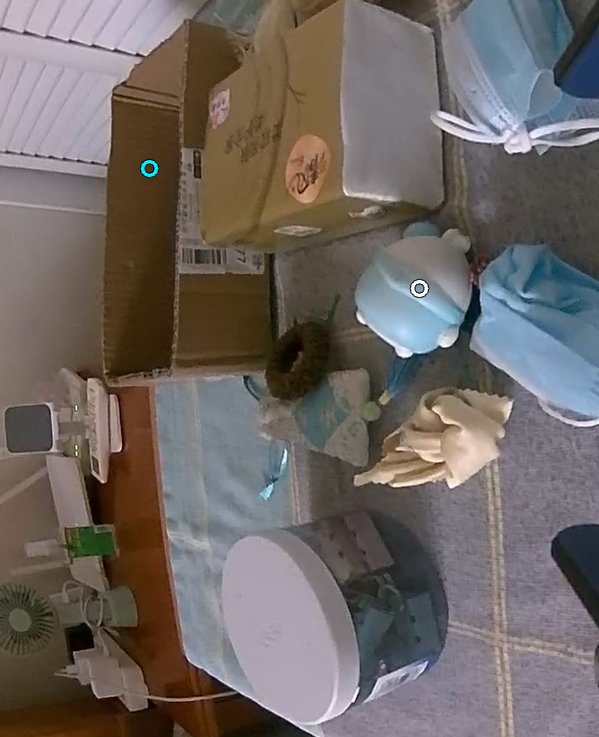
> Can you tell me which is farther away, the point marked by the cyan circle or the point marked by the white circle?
The point marked by the cyan circle lies farther out.
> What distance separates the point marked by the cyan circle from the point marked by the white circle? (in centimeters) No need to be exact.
Approximately 31 centimetres.
